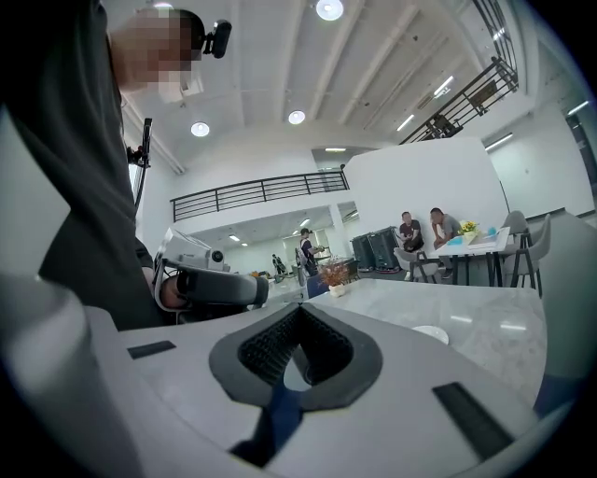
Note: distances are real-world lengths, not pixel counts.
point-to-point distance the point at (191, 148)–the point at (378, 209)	6.68 m
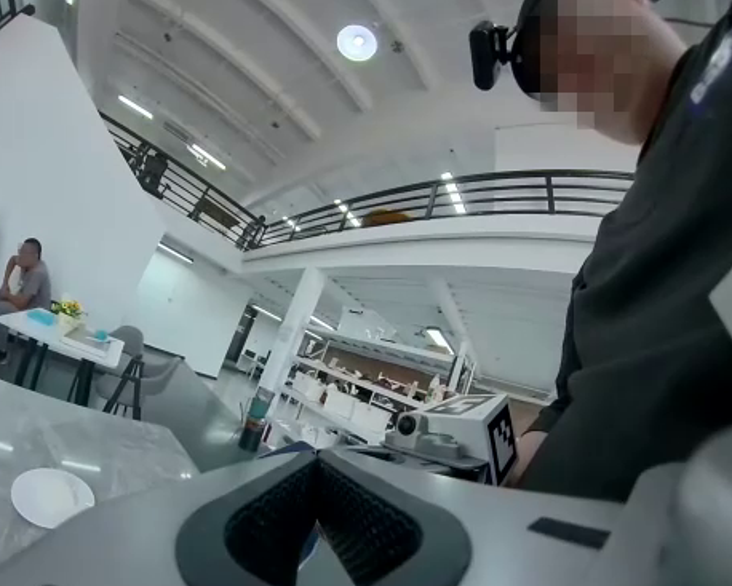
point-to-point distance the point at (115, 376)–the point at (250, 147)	6.78 m
